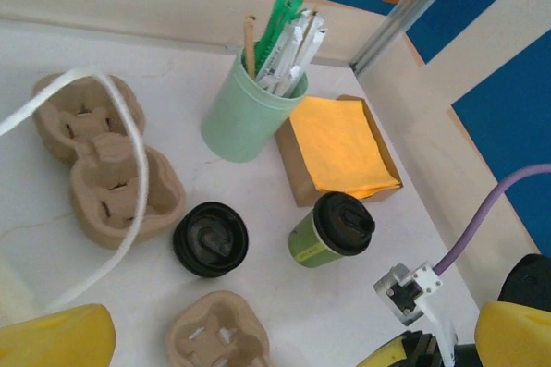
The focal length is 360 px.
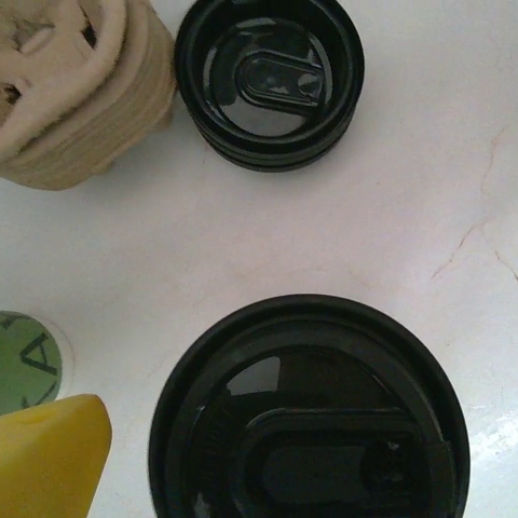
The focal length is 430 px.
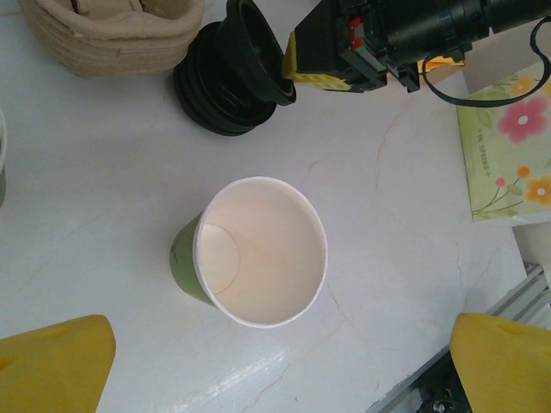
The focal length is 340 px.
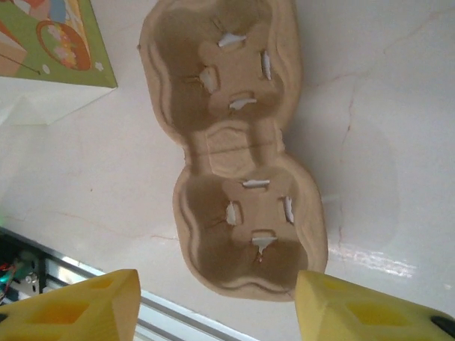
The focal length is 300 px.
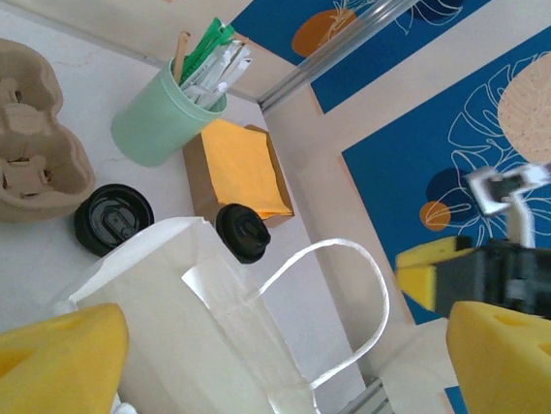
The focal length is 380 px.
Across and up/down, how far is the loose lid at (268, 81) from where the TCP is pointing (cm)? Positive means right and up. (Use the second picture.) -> [-2.4, 6.0]
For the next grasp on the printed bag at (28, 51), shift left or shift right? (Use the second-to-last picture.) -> left
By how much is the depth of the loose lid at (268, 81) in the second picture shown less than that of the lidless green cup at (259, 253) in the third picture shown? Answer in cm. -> 5.8
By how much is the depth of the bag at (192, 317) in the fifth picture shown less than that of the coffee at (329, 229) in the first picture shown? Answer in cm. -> 14.5
